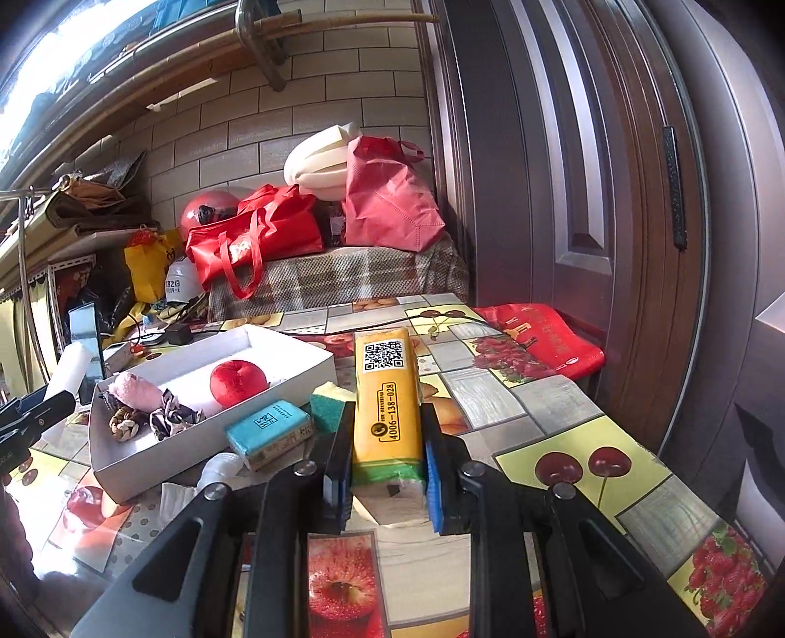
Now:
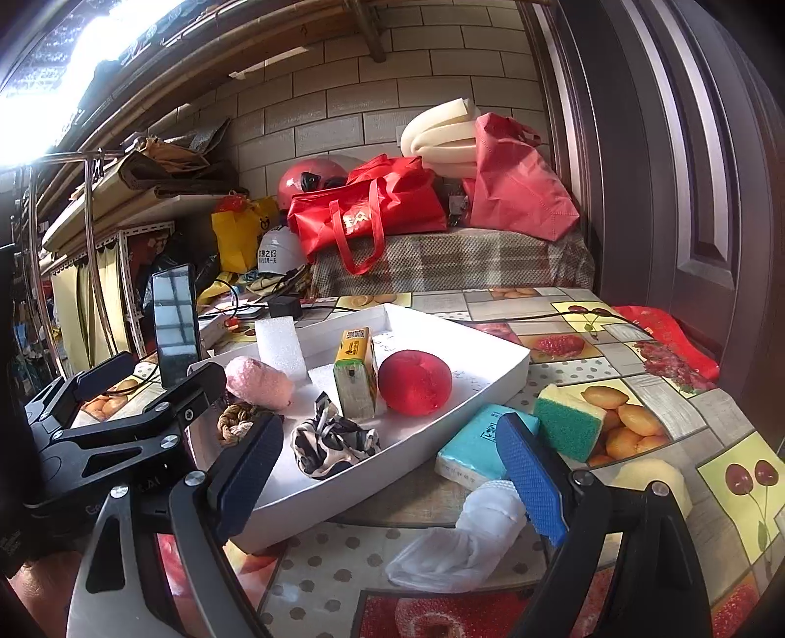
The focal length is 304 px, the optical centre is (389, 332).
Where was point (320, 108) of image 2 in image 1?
[222, 139]
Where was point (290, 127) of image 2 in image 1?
[196, 159]
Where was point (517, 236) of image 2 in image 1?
[384, 251]
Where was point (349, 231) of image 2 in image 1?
[234, 260]
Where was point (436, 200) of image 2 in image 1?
[314, 223]
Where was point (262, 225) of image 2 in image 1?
[168, 256]
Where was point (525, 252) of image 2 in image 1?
[392, 265]
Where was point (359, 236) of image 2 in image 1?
[243, 263]
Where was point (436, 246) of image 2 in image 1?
[310, 267]
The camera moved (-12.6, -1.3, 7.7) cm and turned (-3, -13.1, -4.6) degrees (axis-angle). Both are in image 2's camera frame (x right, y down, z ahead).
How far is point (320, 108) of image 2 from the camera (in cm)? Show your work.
In image 1: (222, 139)
Lens distortion: too large to triangulate
Estimated depth ≈ 90.3 cm
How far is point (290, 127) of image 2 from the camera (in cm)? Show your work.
In image 1: (196, 159)
Lens distortion: too large to triangulate
Estimated depth ≈ 94.3 cm
